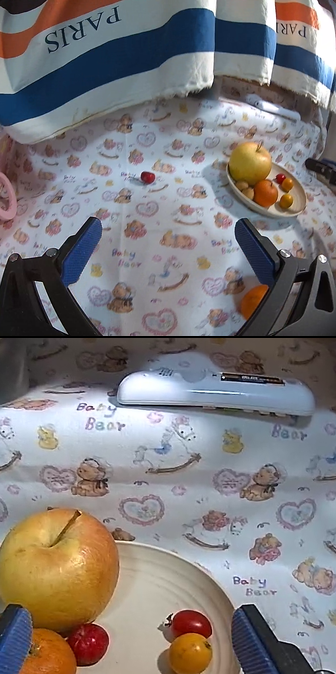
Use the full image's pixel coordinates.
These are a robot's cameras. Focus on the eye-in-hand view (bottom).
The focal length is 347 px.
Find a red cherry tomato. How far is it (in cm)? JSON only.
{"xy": [190, 624], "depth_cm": 22.5}
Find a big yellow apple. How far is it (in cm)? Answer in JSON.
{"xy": [57, 569], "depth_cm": 20.4}
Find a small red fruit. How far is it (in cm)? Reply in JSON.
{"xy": [88, 644], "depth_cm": 21.1}
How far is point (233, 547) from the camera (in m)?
0.299
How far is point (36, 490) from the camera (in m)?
0.270
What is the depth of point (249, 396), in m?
0.212
